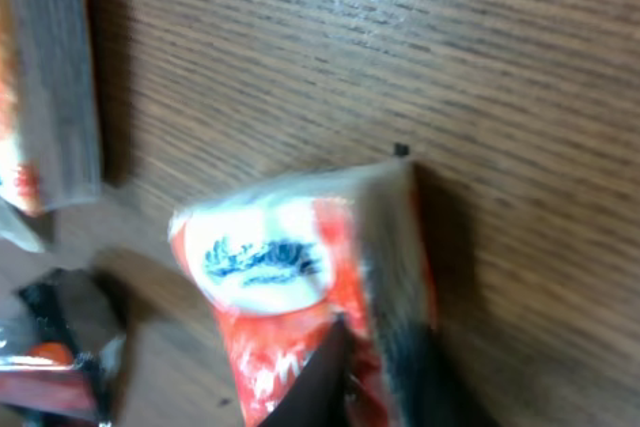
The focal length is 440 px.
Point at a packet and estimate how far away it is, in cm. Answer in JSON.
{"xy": [298, 250], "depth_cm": 8.4}
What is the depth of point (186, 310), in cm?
15.5
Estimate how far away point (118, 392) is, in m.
0.203
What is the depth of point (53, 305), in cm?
15.7
